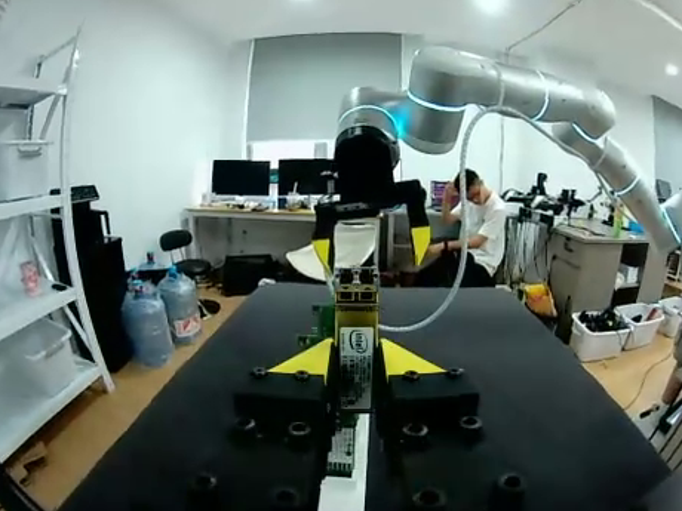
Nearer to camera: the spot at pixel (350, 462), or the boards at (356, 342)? The boards at (356, 342)
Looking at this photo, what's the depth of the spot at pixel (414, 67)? About 40.8 cm
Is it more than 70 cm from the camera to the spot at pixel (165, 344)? Yes
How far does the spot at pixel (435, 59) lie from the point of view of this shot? About 38.0 cm
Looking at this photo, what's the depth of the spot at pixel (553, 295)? About 186.1 cm
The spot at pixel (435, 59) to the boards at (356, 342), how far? About 43.8 cm
